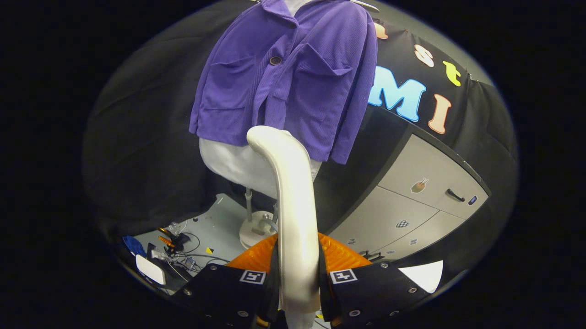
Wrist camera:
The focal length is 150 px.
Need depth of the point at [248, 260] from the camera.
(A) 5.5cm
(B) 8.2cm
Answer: (B)
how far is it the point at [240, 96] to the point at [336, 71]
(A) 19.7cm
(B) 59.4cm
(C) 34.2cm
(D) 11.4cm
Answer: (A)
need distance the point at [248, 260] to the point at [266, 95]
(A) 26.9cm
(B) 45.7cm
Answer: (A)
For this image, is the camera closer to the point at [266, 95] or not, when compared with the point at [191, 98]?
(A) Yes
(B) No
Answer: (A)
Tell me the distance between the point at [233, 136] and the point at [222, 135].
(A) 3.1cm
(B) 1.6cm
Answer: (A)
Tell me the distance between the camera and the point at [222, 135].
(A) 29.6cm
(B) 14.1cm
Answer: (A)
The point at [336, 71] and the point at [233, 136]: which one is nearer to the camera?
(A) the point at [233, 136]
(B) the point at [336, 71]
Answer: (B)
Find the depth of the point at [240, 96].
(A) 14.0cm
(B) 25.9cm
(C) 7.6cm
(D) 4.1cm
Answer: (B)
